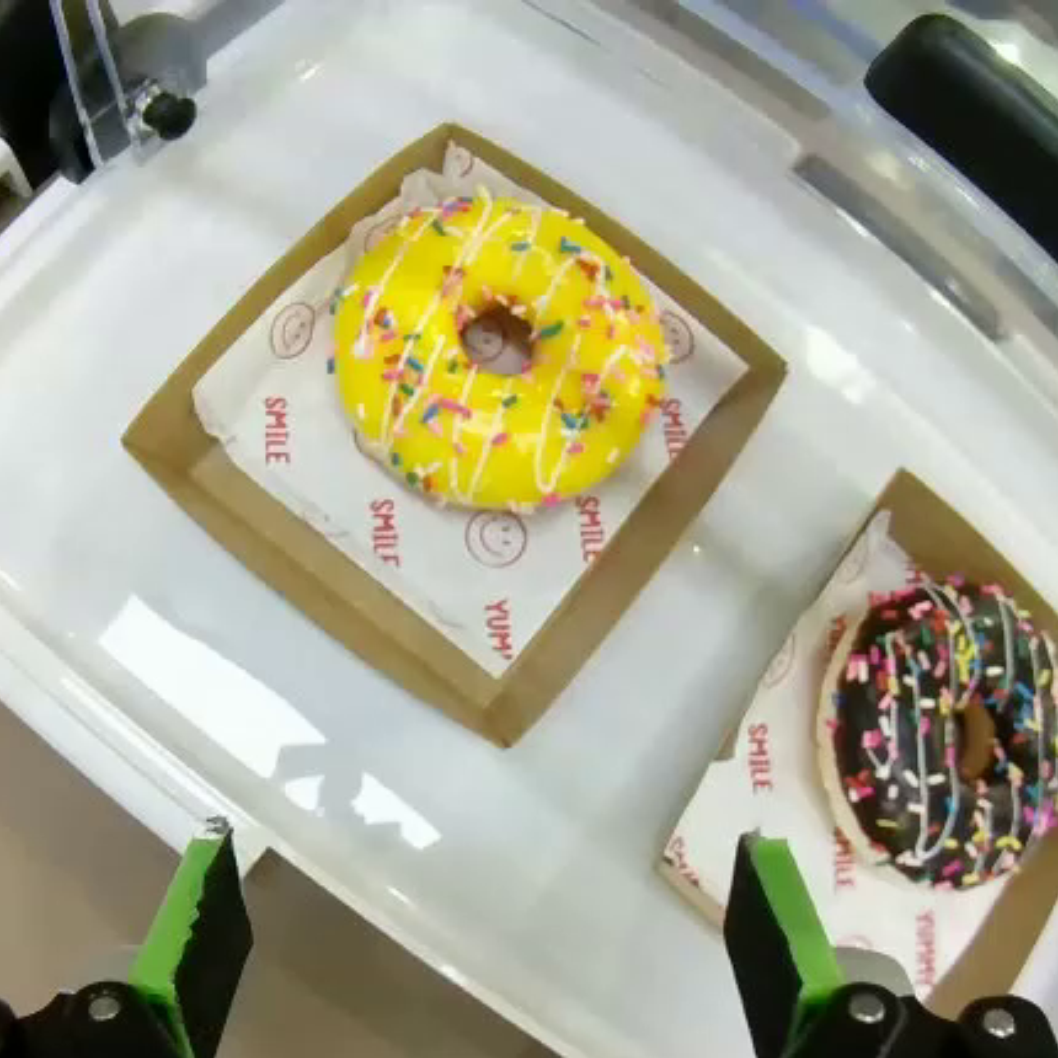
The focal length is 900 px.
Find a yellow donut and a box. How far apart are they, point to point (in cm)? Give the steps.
Yellow donut: at (473, 436), depth ≈ 23.0 cm
Box: at (183, 456), depth ≈ 24.2 cm
Difference across the image ≈ 8.1 cm
Depth difference = 24.2 − 23.0 = 1.2 cm
Distance = √(difference across the image² + depth difference²) = √(8.1² + 1.2²) = 8.2 cm
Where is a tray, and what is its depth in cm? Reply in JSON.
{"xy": [40, 554], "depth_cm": 24.1}
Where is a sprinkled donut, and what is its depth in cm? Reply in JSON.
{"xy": [948, 744], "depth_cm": 22.4}
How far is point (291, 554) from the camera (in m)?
0.248
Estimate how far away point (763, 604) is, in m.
0.262
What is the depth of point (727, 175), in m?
0.289
